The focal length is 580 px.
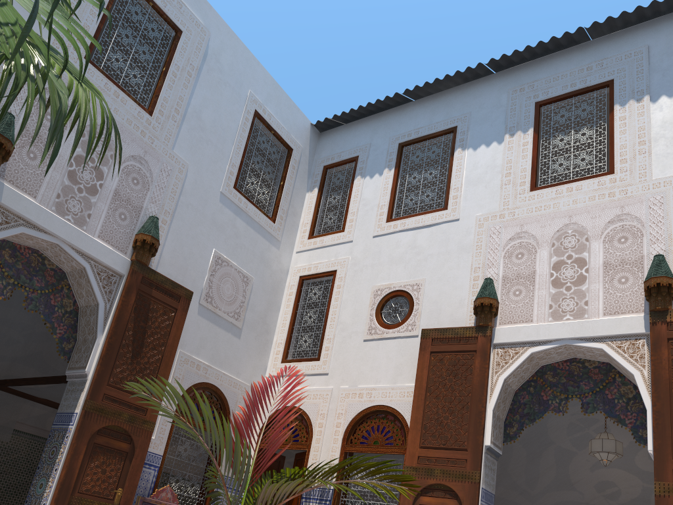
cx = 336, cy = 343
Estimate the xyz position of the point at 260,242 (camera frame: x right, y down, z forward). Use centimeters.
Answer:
(-76, -101, 577)

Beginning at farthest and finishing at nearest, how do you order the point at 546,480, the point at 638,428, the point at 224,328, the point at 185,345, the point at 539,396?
the point at 546,480
the point at 224,328
the point at 185,345
the point at 539,396
the point at 638,428

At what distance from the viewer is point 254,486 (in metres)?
4.33

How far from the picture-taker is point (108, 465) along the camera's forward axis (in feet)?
13.5

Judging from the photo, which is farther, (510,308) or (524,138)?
(524,138)

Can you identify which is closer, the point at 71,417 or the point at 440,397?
the point at 71,417

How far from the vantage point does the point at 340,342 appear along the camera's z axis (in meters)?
5.33

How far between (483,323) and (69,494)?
3.21 metres

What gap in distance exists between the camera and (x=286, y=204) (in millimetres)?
6138

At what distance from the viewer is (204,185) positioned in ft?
17.0

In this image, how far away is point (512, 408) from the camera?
14.6 feet

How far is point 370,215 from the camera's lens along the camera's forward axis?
5.77 metres

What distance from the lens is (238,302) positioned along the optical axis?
5444 mm

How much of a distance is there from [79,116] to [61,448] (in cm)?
218

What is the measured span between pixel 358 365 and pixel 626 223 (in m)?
2.38

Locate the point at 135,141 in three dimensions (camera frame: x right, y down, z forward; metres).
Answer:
(-1.61, -1.62, 4.59)

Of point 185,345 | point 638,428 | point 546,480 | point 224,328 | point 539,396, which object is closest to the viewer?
point 638,428

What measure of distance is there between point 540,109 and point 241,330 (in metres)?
3.41

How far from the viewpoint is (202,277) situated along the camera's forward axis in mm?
5092

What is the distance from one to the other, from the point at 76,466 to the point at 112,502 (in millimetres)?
384

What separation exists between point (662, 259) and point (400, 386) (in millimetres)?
2108

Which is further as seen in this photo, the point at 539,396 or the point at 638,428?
the point at 539,396

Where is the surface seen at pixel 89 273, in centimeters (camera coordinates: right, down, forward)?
(-180, -51, 419)
